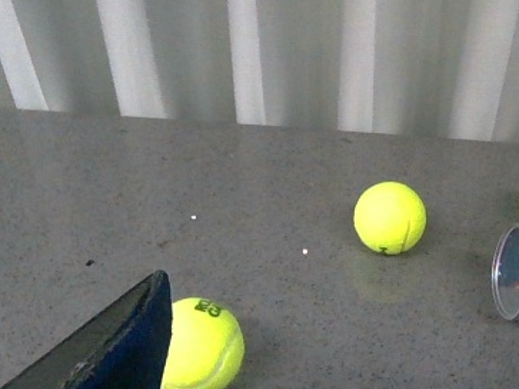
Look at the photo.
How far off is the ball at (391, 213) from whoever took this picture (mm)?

504mm.

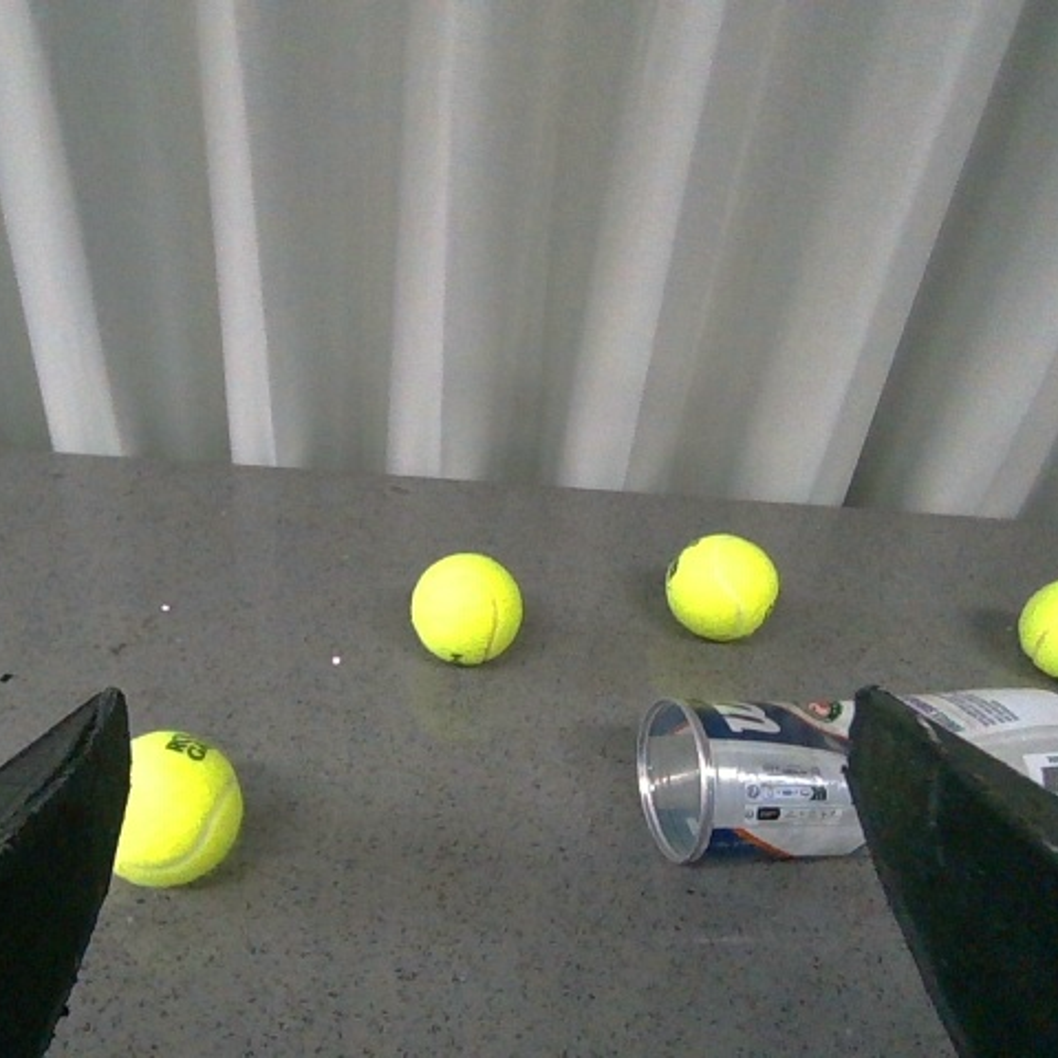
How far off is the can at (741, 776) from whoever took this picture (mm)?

392mm.

